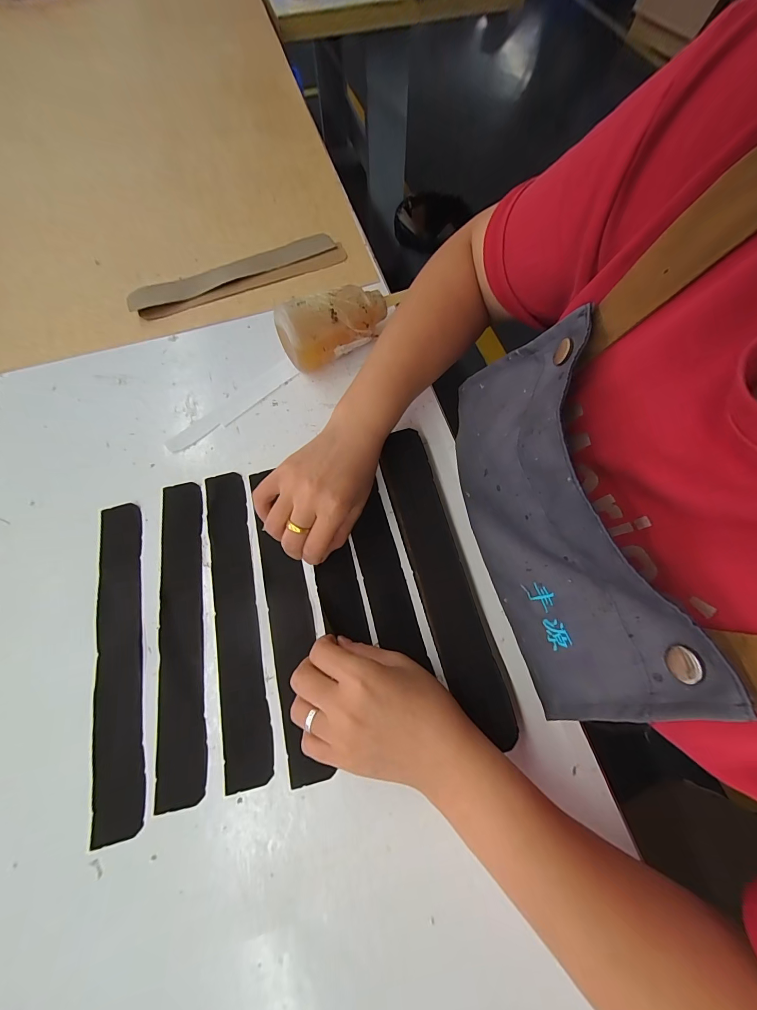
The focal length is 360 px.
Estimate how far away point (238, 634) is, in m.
0.307
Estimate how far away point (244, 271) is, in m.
0.450
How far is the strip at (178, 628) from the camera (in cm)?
30.8
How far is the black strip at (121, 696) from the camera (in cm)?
30.3
